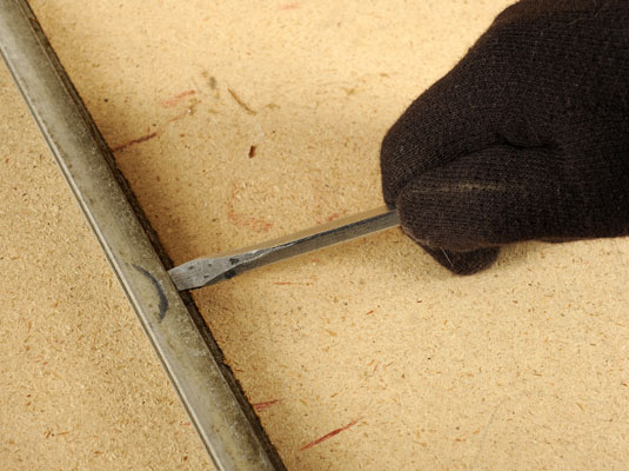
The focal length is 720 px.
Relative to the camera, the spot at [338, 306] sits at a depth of 10 in.
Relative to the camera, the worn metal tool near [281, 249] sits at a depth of 9 in.
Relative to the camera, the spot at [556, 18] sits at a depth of 8 in.
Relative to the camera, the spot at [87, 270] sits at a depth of 10 in.
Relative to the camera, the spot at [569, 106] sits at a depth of 8 in.
